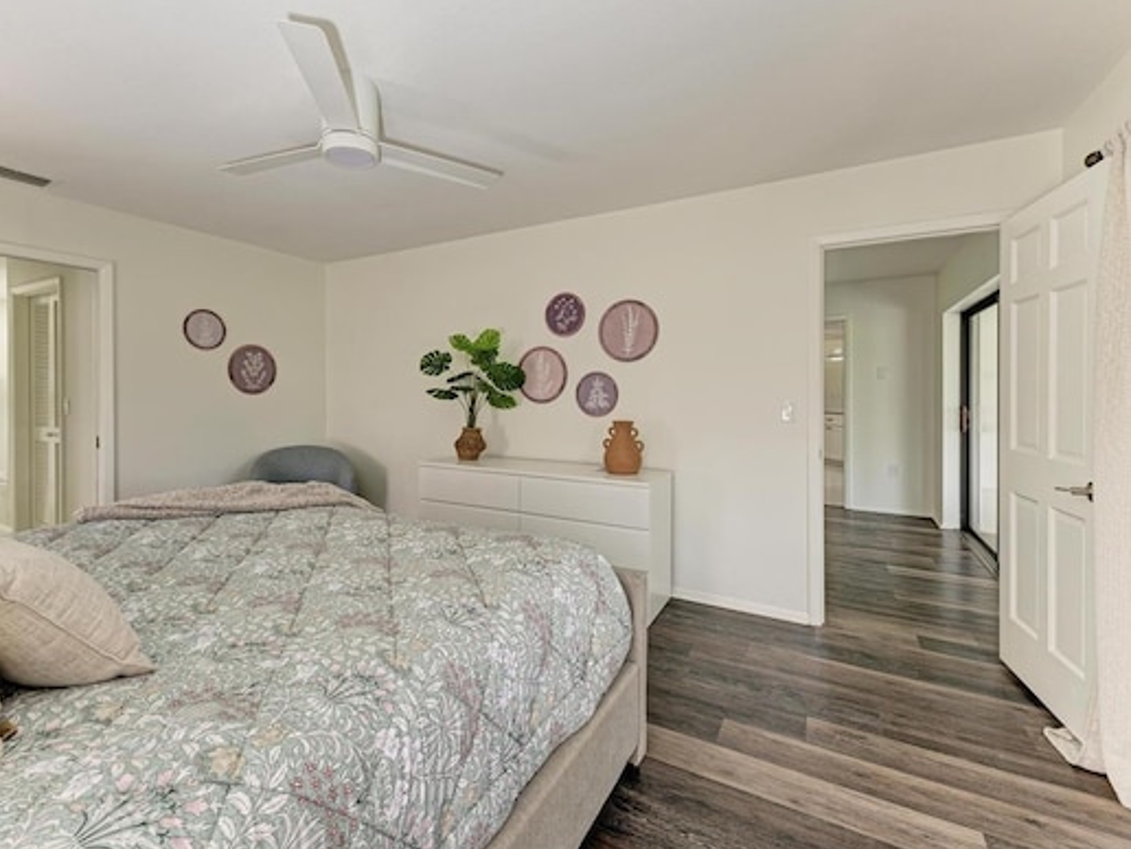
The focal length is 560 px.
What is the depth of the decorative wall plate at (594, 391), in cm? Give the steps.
Edge pixels: (597, 371), (597, 417)
Real span ≈ 31.4 cm
Span in pixels = 417 - 371 = 46 px
Distance = focal length * real span / span in pixels = 560 * 31.4 / 46 = 382.3 cm
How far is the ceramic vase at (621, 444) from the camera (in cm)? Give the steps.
Edge pixels: (623, 419), (623, 476)
Real span ≈ 34.1 cm
Span in pixels = 476 - 419 = 57 px
Distance = focal length * real span / span in pixels = 560 * 34.1 / 57 = 335.0 cm
